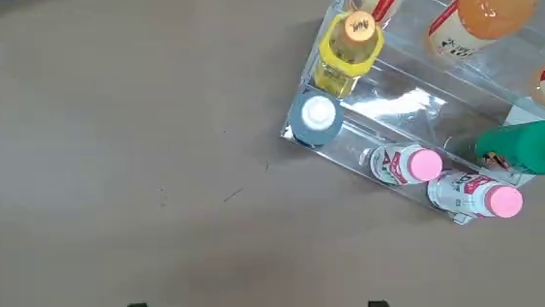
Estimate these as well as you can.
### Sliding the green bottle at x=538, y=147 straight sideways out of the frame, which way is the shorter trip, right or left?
Right

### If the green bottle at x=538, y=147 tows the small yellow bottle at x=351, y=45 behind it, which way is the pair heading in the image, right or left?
Right

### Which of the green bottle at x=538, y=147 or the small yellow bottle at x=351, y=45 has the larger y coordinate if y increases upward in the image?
The small yellow bottle

